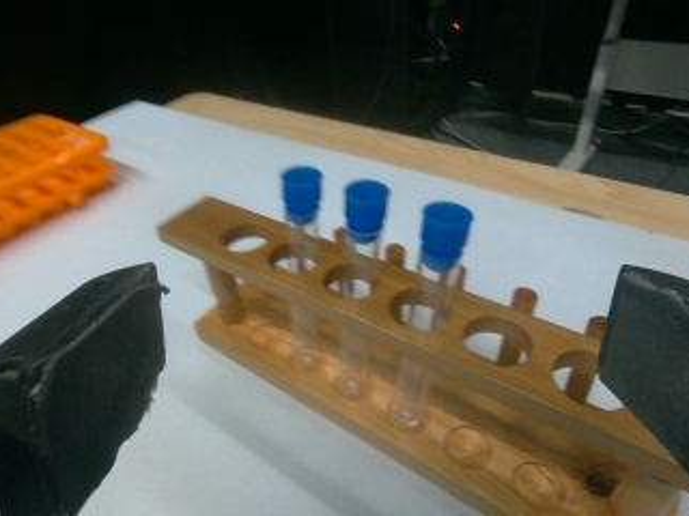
Input: Does the blue cap at (x=367, y=192) measure less than 3 centimeters in width?
Output: Yes.
Input: From the end test tube at (x=446, y=216) to the blue cap at (x=367, y=192): what is the 3D move in camera-relative left/right, up/down and forward/back? Answer in cm.
Output: 2.4 centimeters to the left, 1.0 centimeters up, 1.6 centimeters forward.
